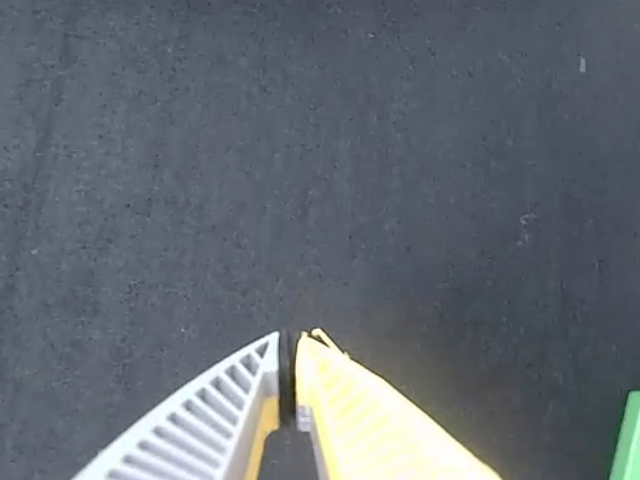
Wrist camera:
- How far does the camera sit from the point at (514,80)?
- Approx. 21.8 centimeters
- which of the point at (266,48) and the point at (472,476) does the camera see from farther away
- The point at (266,48)
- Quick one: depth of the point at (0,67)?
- Approx. 20.1 centimeters
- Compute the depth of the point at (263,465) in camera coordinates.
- Approx. 18.4 centimeters
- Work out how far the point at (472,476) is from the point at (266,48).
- Approx. 16.7 centimeters
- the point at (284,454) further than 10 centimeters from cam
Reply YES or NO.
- YES
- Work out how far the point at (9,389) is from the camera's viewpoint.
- Approx. 18.2 centimeters
